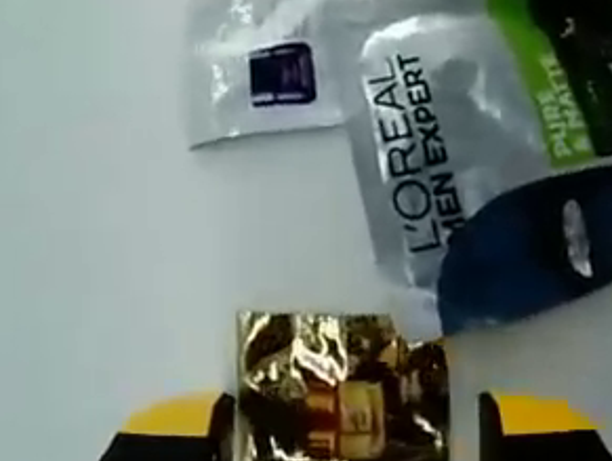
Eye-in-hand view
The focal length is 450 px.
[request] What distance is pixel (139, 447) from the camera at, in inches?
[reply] ~3.2 in
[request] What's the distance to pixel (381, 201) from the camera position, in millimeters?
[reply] ~132 mm
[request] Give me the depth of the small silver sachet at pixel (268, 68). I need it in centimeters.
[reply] ~14.4 cm
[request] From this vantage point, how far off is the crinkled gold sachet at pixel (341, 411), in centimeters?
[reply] ~12.1 cm
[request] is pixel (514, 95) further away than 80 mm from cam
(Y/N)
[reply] Y
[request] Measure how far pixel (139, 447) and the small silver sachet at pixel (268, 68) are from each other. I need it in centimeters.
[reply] ~12.0 cm
